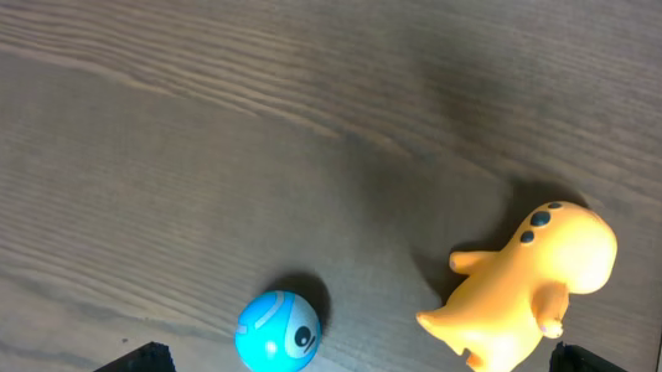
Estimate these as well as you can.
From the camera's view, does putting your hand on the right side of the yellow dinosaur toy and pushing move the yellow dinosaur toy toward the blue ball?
yes

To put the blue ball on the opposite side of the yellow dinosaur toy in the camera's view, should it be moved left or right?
right

